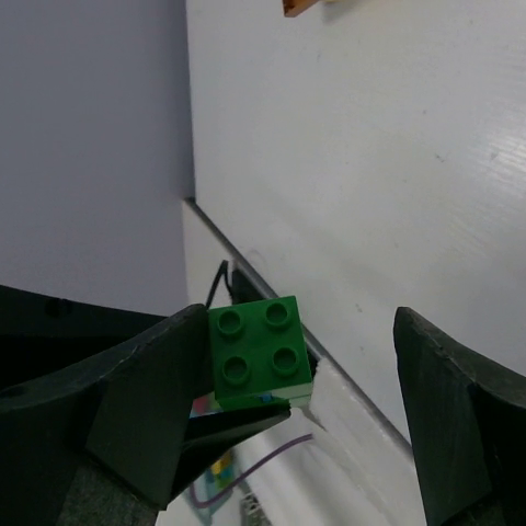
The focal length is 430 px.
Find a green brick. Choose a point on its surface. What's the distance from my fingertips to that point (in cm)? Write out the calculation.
Where the fingertips would meet: pixel (299, 314), depth: about 14.9 cm
Green brick: pixel (256, 339), depth: about 14.1 cm
Ahead = object depth - fingertip depth = 14.1 - 14.9 = -0.8 cm
Right of the fingertips: about -1.4 cm
Down from the fingertips: about 0.7 cm
Total distance = sqrt(ahead^2 + right^2 + down^2) = sqrt((-0.8)^2 + (-1.4)^2 + 0.7^2) = 1.8 cm
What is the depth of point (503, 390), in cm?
7.5
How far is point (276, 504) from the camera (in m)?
0.741
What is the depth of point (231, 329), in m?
0.144
